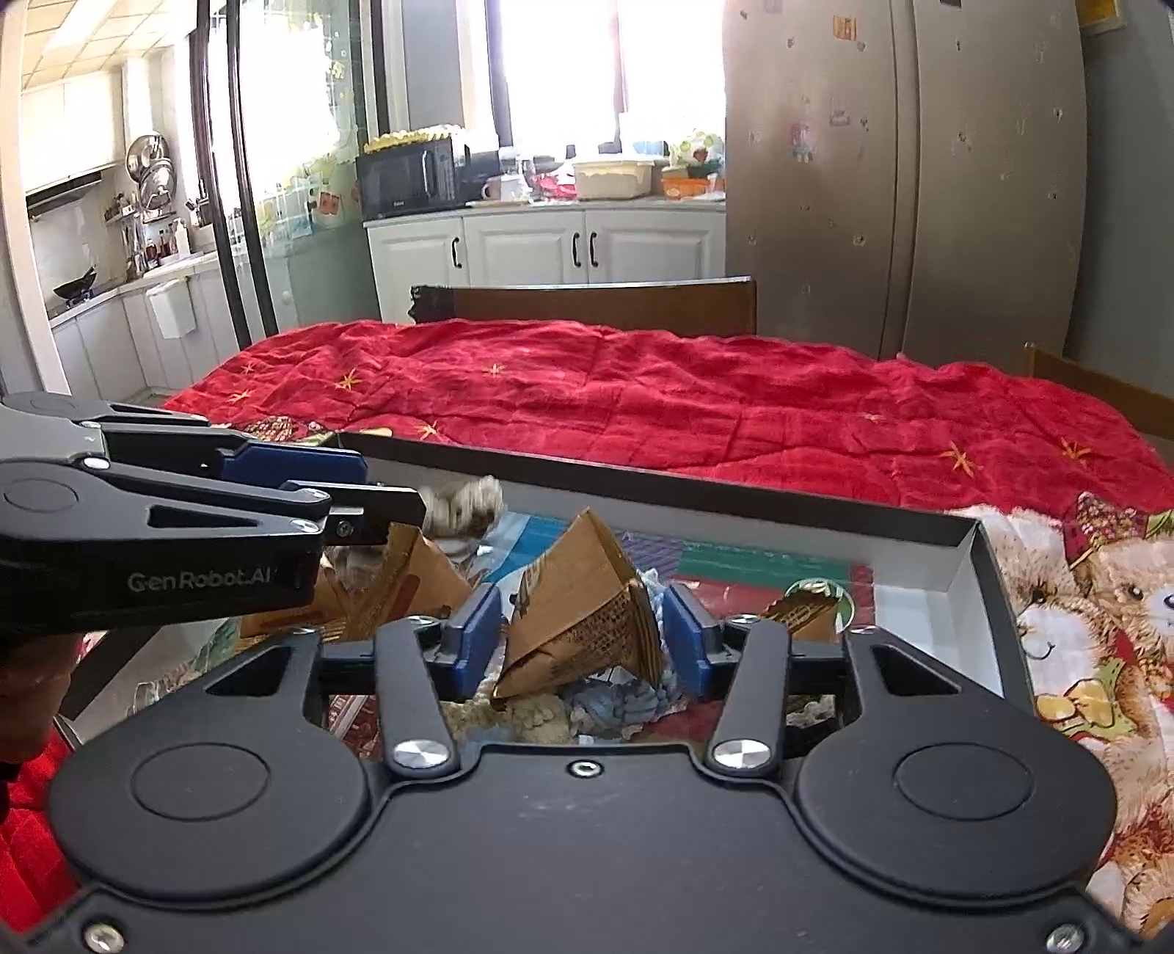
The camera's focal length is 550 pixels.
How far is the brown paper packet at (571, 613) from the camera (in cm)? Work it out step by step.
Physical size ≈ 4.2 cm
Endpoints: (564, 532), (577, 679)
Apparent size = √((577 − 564)² + (679 − 532)²) = 148 px
Distance = focal length × physical size / apparent size = 550 × 4.2 / 148 = 15.6 cm
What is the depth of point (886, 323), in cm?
110.8
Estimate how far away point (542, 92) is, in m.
1.861
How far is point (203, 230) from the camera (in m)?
2.655
